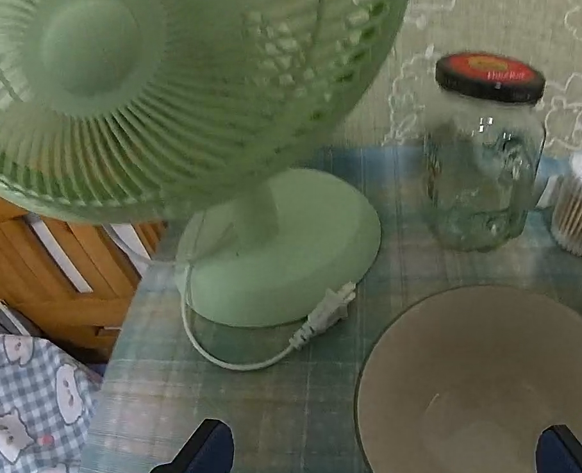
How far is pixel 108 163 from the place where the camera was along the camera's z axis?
0.138 metres

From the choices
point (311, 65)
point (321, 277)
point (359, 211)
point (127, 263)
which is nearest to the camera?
point (311, 65)

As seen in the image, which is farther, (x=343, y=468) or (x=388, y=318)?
(x=388, y=318)

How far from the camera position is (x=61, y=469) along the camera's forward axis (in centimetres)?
42.6

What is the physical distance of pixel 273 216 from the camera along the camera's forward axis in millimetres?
298

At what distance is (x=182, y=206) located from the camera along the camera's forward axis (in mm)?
182

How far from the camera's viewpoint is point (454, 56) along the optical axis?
0.229m

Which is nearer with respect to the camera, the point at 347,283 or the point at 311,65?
the point at 311,65

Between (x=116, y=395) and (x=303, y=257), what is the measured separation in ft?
0.556

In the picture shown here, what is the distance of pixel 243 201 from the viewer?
28.1 cm

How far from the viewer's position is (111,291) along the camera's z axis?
0.582 meters

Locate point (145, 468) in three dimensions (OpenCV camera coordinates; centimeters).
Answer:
(-10.0, 13.6, 20.5)

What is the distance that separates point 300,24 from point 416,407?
6.53 inches

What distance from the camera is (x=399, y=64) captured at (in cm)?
32.6

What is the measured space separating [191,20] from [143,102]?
0.031 metres

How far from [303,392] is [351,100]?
0.165m

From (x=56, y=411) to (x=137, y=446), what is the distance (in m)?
0.453

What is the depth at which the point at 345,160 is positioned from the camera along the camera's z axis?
385 millimetres

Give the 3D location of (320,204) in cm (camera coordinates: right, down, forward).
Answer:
(2.3, -2.6, 32.2)

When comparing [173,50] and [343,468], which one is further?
[343,468]

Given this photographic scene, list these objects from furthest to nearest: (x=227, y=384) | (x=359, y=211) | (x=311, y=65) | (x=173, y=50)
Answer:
(x=359, y=211)
(x=227, y=384)
(x=311, y=65)
(x=173, y=50)

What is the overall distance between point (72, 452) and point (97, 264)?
0.284 metres

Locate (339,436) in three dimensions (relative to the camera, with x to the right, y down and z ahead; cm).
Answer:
(2.4, 11.1, 19.8)
